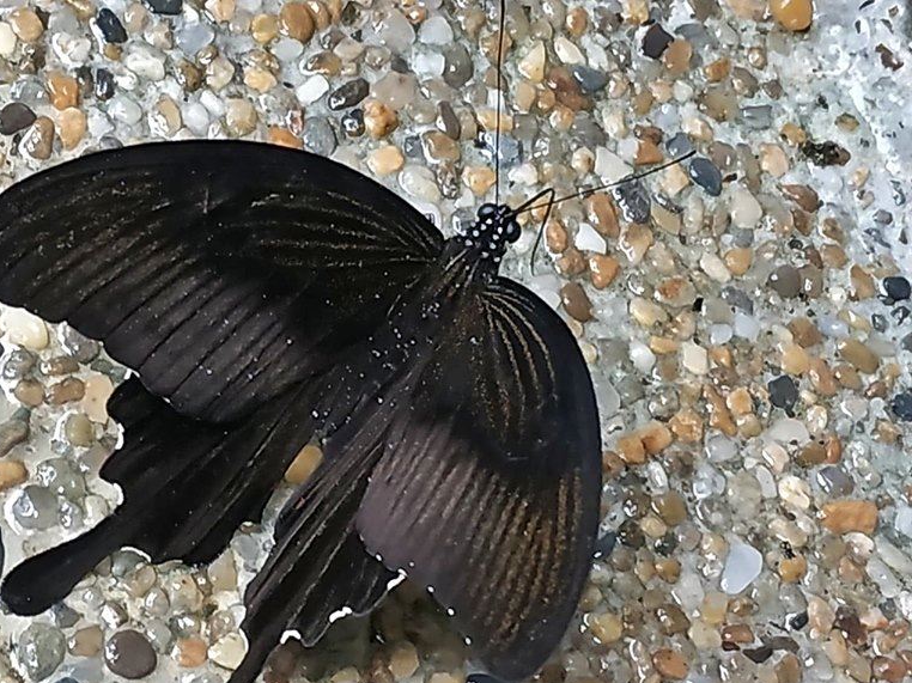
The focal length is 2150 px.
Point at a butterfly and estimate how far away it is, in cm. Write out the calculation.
Location: (299, 366)
Opposite edges: (12, 189), (582, 577)
Size in the image = sqrt((582 - 12)^2 + (577 - 189)^2) = 690 px
True size ≈ 9.5 cm
Depth = focal length * true size / size in the image = 2150 * 9.5 / 690 = 29.6 cm
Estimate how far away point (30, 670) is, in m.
0.32
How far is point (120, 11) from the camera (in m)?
0.37
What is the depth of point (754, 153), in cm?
39.6
